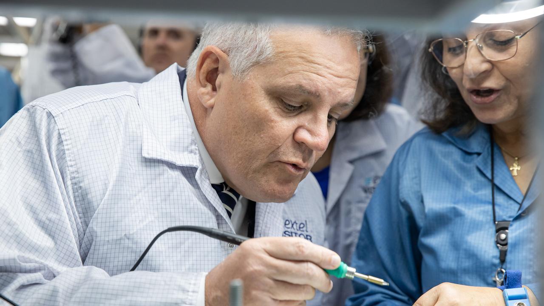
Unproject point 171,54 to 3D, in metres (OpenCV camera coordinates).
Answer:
(-0.51, -0.50, 2.77)

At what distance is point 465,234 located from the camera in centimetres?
163

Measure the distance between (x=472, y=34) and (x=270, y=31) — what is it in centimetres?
50

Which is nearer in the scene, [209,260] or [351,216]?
[209,260]

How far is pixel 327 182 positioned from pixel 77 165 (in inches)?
51.0

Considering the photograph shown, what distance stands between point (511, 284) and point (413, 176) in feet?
1.53

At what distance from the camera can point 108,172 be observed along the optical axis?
1.39 meters

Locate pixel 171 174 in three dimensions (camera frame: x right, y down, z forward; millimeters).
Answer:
(-266, 57, 1461)

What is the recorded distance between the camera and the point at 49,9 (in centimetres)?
79

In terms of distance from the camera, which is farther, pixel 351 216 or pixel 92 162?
pixel 351 216

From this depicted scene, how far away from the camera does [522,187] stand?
1662mm

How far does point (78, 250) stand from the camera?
4.41ft

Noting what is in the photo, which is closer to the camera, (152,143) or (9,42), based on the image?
(152,143)

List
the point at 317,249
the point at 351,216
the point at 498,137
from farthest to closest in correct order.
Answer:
the point at 351,216 > the point at 498,137 > the point at 317,249

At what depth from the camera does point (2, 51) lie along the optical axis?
2.69 m

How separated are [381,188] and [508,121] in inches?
17.7

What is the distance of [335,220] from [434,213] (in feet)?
2.49

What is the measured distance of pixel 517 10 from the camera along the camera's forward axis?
1.15m

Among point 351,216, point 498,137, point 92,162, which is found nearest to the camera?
point 92,162

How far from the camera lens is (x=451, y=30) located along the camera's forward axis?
3.33 feet

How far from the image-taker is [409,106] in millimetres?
2805

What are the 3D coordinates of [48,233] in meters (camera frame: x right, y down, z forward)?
(-0.51, 0.18, 1.26)

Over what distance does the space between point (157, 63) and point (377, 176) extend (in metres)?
1.30
